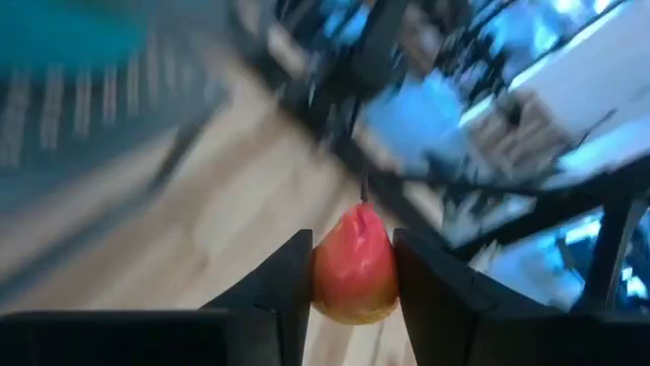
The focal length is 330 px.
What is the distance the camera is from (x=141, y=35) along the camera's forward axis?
0.204 metres

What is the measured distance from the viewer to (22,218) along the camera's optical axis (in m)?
0.230

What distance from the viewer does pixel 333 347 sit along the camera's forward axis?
1.134 feet

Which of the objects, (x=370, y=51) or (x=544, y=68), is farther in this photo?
(x=544, y=68)

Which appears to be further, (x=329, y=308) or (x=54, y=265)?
(x=54, y=265)

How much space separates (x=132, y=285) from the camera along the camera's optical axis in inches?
9.94

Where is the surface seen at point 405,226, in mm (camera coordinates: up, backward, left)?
(-70, -578, -138)

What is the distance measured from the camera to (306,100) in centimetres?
53.0

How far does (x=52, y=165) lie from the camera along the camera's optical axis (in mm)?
133

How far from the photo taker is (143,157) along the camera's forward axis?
0.316 m

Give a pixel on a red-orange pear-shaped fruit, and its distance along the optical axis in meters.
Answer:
(353, 266), 0.090 meters

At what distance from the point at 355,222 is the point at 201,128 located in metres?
0.210

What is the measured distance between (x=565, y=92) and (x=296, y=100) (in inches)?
157.71

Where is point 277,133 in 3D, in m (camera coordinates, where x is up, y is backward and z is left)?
(0.076, -0.475, 0.071)

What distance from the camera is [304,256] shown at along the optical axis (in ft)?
0.270

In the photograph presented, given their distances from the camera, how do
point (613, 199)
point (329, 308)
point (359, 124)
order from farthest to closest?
point (359, 124) → point (613, 199) → point (329, 308)

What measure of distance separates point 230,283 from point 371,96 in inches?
13.65

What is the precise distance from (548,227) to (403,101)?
115.33 inches
